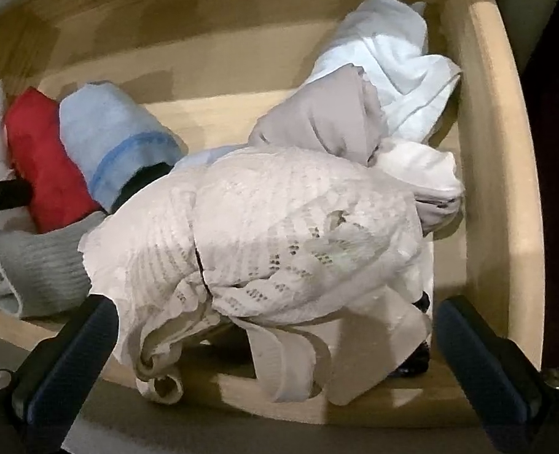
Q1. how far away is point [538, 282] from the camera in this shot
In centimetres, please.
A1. 12

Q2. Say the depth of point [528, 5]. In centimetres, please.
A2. 14

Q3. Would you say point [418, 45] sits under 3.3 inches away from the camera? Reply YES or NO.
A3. NO.

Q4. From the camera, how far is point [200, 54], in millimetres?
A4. 245

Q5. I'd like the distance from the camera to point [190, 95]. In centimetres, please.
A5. 24

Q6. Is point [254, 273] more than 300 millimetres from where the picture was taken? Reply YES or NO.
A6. NO.

